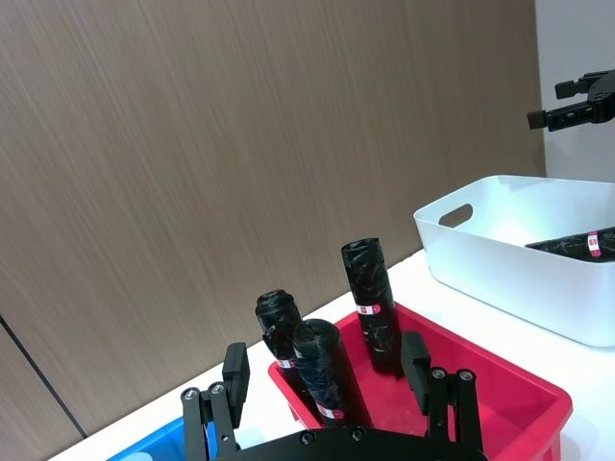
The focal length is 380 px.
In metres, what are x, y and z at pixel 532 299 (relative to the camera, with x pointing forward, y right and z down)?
(0.432, 0.257, 0.085)

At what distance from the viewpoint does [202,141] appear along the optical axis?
514mm

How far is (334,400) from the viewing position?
307mm

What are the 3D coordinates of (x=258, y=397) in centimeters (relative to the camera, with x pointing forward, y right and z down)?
(49.5, -6.7, 22.6)

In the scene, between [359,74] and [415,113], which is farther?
[415,113]

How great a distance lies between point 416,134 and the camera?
675mm

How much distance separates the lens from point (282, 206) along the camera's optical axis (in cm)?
58.4

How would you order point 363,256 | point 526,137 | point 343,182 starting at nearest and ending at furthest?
1. point 363,256
2. point 343,182
3. point 526,137

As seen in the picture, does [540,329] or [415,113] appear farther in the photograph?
[415,113]

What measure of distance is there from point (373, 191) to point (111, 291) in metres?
0.43

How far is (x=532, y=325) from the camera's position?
1.506 ft

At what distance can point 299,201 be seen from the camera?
23.49 inches

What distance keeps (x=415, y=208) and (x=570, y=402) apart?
45.3cm

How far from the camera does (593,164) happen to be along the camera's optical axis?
0.76 meters

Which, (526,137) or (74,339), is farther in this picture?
(526,137)

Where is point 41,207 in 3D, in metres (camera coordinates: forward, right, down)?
(0.446, -0.318, -0.021)

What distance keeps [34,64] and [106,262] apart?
0.796 feet

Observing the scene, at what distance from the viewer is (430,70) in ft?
2.18

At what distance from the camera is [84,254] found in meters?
0.47

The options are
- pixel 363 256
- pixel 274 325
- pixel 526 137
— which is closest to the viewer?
pixel 274 325

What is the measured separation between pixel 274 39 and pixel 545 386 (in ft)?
1.69

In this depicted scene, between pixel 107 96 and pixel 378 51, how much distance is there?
0.41 m

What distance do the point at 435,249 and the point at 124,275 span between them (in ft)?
1.44
